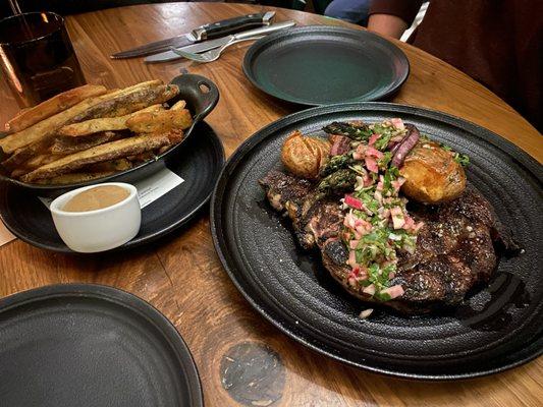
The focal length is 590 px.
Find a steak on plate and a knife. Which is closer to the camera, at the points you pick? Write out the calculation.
Steak on plate: at (418, 271), depth ≈ 40.5 cm
Knife: at (200, 34), depth ≈ 71.2 cm
Compare the depths: 40.5 < 71.2
Answer: steak on plate
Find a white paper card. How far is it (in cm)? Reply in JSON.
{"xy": [148, 187], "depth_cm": 49.2}
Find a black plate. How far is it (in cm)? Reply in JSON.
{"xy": [325, 66], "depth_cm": 66.3}
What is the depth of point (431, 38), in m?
0.745
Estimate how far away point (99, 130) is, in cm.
46.6
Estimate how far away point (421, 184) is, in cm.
43.4
